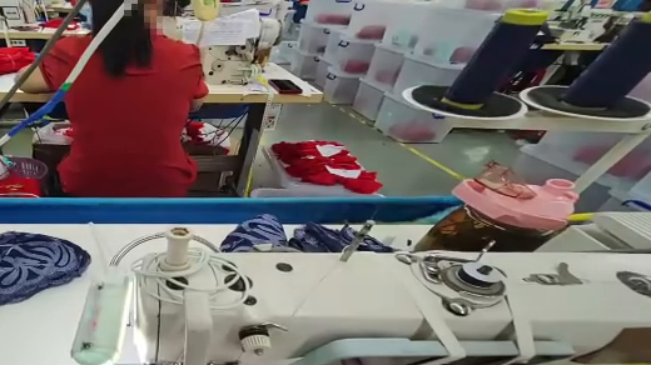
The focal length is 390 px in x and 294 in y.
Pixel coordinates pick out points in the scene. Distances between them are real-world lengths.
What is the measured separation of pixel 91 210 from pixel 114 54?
47.2cm

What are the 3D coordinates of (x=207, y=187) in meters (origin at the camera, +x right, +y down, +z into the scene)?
(-0.592, 0.009, 2.125)

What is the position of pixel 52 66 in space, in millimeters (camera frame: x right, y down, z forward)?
(-602, -378, 854)

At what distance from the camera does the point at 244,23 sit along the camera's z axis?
138.9 centimetres

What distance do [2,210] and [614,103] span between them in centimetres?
81.6

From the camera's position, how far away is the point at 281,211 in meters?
0.812

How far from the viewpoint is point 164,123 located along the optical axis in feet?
3.230

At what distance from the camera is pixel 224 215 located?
728 mm

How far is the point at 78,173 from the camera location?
943mm

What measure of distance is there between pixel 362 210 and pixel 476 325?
0.602m

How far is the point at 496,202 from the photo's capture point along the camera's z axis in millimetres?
552

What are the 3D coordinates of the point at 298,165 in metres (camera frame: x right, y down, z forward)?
(-0.118, -0.102, 1.873)

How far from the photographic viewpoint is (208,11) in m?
0.394

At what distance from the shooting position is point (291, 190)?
1821 mm

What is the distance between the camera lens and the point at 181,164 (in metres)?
1.117
